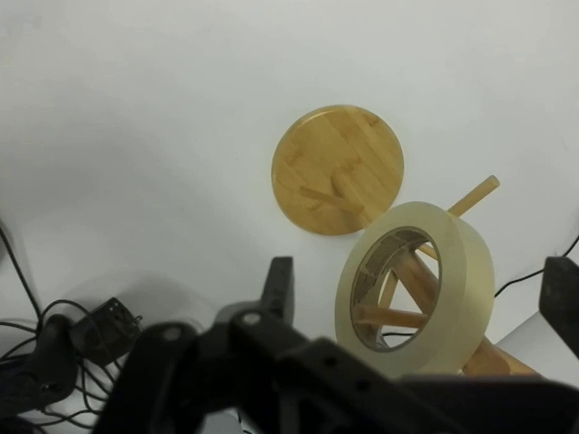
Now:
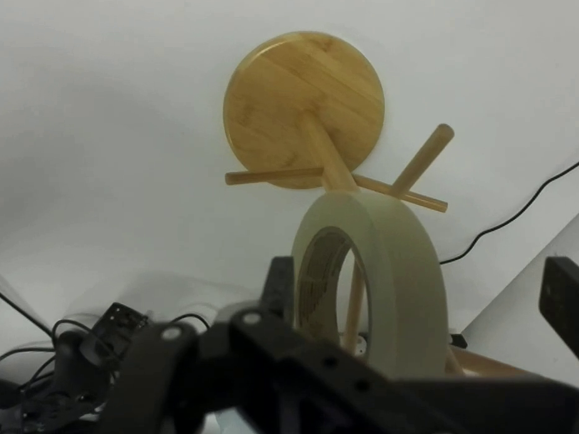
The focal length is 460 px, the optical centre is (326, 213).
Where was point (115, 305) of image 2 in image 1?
[113, 299]
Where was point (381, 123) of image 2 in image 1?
[396, 194]
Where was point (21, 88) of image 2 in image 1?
[124, 85]
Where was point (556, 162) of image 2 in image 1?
[519, 267]
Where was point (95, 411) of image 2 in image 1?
[46, 409]
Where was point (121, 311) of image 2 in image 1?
[118, 306]
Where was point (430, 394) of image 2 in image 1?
on the gripper
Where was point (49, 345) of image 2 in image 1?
[32, 325]
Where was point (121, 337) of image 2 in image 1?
[115, 328]
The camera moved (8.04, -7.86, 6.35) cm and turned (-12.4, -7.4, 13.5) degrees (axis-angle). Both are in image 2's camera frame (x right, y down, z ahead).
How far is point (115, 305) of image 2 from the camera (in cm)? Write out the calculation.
In image 1: (113, 299)
Lens distortion: small
Without the rotation = (113, 299) rotated by (12.4, 7.4, -13.5) degrees = (198, 235)
Parallax in x = 198 - 115 = 83 px
Pixels from centre = 198 - 326 = -128 px
Depth = (focal length × move right - pixels from centre × move ahead) / parallax = (460 × 8.04 - (-128) × 6.35) / 83 = (3698.4 - (-812.8)) / 83 = 4511.2 / 83 = 54.4 cm
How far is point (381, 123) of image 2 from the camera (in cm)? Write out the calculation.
In image 1: (396, 194)
Lens distortion: small
Without the rotation = (396, 194) rotated by (12.4, 7.4, -13.5) degrees = (443, 66)
Parallax in x = 443 - 381 = 62 px
Pixels from centre = 443 - 326 = 117 px
Depth = (focal length × move right - pixels from centre × move ahead) / parallax = (460 × 8.04 - 117 × 6.35) / 62 = (3698.4 - 742.95) / 62 = 2955.45 / 62 = 47.7 cm
